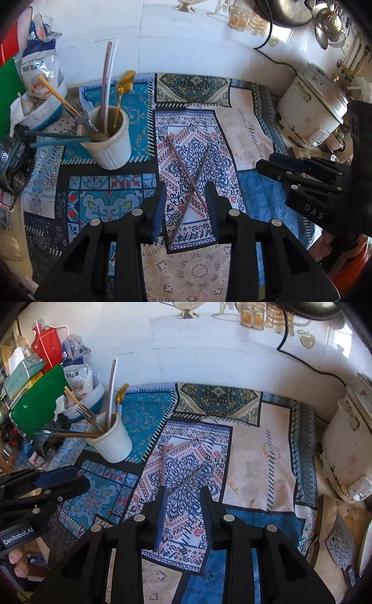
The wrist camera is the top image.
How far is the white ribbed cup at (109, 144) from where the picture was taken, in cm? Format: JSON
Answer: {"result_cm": 18.6}
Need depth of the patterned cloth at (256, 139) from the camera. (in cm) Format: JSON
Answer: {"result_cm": 37.9}
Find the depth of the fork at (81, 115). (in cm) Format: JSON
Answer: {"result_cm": 18.2}
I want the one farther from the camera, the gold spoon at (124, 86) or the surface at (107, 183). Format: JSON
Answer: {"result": "surface at (107, 183)"}
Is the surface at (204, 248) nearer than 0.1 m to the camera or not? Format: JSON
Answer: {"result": false}
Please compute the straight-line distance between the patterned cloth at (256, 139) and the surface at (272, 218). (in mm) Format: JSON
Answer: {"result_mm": 223}
